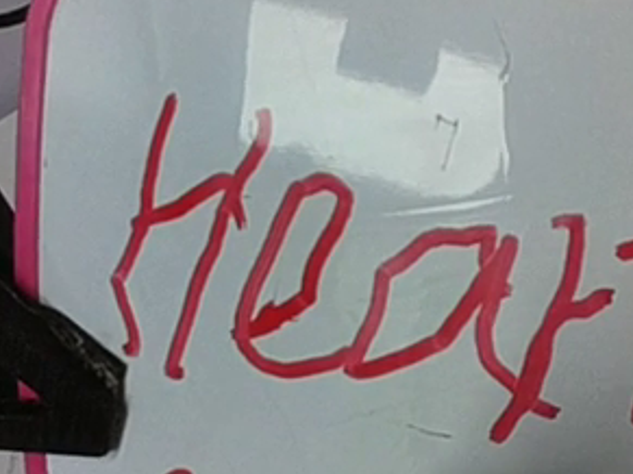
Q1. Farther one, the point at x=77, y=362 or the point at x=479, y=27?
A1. The point at x=77, y=362.

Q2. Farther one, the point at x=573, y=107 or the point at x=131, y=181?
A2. The point at x=131, y=181.

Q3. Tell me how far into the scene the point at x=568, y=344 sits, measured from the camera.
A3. 12 cm.

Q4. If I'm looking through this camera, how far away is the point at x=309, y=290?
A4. 13 cm.

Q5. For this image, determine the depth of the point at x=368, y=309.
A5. 13 cm.

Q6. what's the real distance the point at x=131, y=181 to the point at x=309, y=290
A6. 4 cm.

